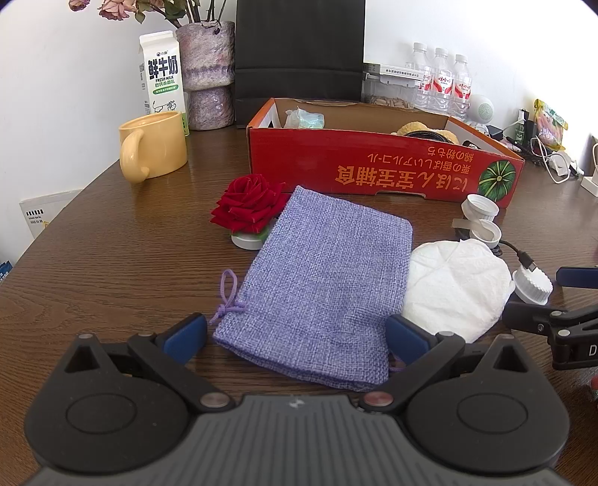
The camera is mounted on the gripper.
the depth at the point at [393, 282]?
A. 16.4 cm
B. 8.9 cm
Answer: A. 16.4 cm
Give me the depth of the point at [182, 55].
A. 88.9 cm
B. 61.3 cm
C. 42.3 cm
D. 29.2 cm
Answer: C. 42.3 cm
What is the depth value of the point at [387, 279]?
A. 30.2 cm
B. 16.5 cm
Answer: B. 16.5 cm
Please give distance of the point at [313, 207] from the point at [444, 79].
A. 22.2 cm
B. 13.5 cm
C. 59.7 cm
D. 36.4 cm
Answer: C. 59.7 cm
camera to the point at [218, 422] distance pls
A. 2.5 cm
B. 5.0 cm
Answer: B. 5.0 cm
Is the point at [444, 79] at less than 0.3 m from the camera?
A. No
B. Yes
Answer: A. No
